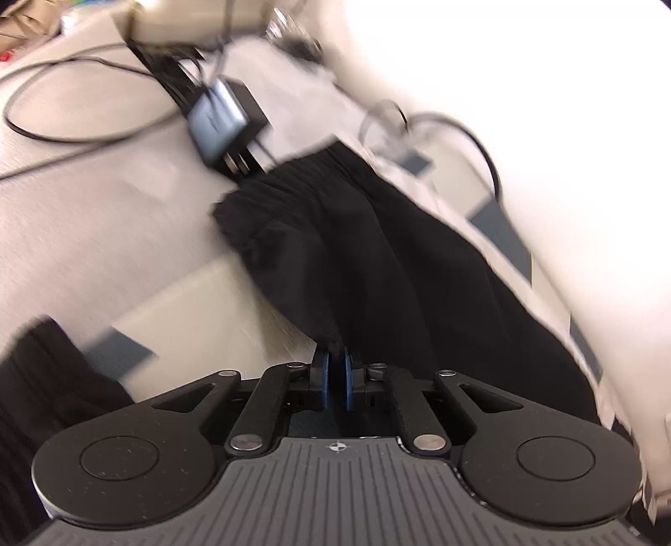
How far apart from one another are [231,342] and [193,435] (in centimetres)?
8.8

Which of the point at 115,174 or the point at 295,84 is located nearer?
the point at 115,174

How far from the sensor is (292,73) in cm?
24.9

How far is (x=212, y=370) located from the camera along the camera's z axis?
133 millimetres

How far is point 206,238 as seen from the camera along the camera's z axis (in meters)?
0.161

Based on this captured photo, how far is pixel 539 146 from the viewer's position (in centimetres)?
23.7

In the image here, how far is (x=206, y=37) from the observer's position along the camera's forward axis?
9.65 inches

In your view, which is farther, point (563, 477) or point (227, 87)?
point (227, 87)

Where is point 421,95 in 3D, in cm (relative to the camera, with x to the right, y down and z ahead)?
(9.0, -19.6, 28.7)

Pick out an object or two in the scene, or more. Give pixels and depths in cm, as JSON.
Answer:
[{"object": "power adapter", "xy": [218, 122], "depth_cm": 18.6}]

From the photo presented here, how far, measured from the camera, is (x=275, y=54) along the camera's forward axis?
24.6cm

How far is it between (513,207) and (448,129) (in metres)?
0.110

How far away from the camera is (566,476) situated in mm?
39

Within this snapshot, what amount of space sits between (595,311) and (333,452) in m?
0.377

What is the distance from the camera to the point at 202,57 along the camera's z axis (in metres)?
0.226

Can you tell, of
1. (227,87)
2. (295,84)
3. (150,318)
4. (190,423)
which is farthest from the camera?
(295,84)

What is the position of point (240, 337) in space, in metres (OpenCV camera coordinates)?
(-0.048, 0.030, 0.148)

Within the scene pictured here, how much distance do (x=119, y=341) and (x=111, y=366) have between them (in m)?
0.012
